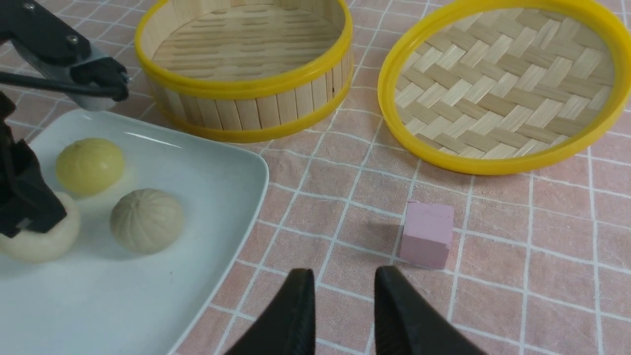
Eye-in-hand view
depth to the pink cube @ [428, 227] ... 32.2 centimeters.
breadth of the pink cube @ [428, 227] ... 3.4 centimeters.
